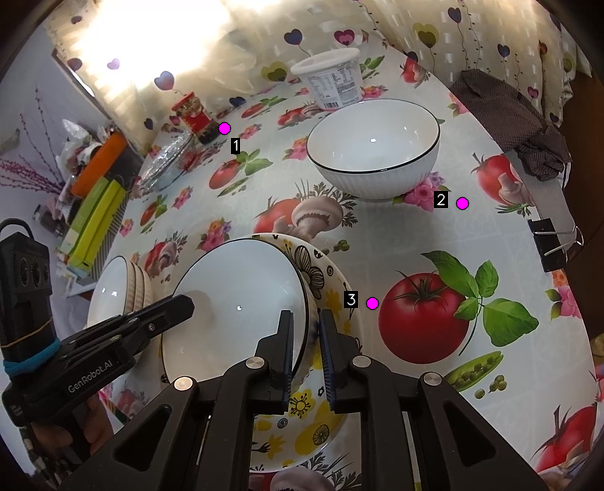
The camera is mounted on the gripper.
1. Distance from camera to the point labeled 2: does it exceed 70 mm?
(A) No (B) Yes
(B) Yes
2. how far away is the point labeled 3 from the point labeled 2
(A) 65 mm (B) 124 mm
(B) 124 mm
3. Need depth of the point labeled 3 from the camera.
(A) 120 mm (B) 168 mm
(B) 168 mm
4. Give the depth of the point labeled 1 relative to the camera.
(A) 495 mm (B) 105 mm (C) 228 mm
(A) 495 mm
